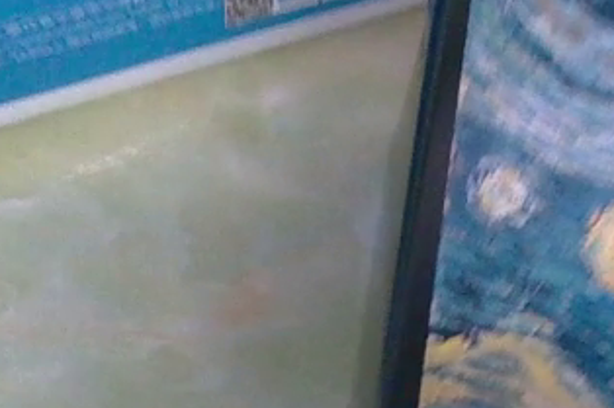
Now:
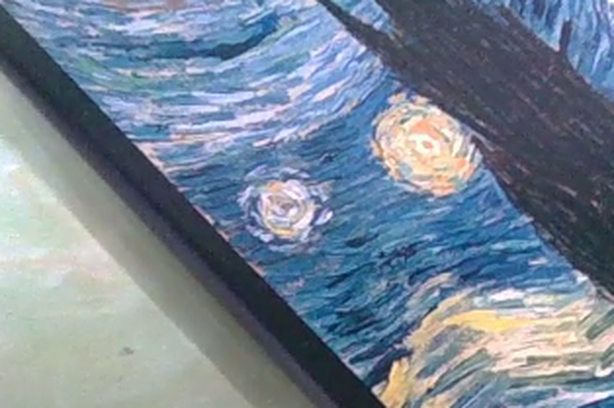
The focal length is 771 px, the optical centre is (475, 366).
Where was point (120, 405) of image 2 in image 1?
out of view
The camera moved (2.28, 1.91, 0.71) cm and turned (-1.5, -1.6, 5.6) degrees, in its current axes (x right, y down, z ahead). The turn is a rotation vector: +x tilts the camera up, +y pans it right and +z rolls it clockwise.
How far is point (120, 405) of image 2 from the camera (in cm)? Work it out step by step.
Match in image 1: out of view, so can't triangulate
Depth ≈ 17.0 cm
